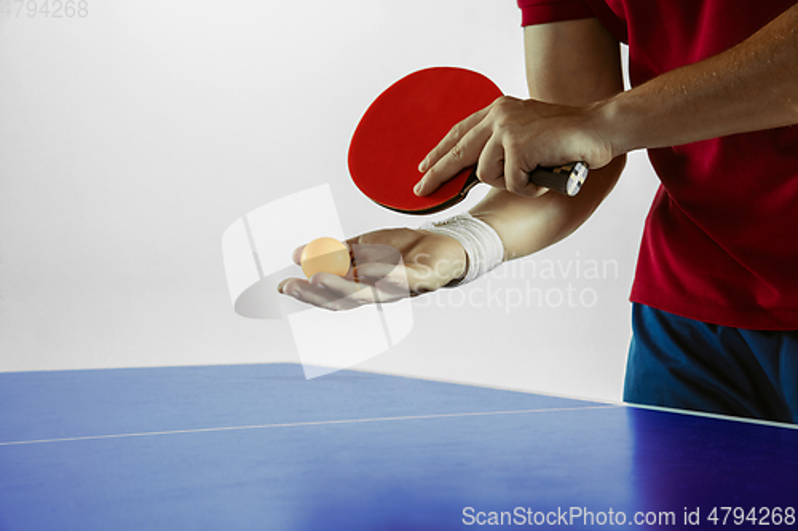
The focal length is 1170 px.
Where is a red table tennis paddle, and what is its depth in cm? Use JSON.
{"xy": [422, 133], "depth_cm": 104.4}
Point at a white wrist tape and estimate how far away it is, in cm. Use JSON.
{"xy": [471, 243], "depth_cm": 100.3}
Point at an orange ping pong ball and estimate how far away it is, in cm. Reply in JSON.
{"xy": [324, 257], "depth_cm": 100.7}
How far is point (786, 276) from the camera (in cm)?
97.5
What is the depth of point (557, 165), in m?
0.884
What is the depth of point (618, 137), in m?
0.877
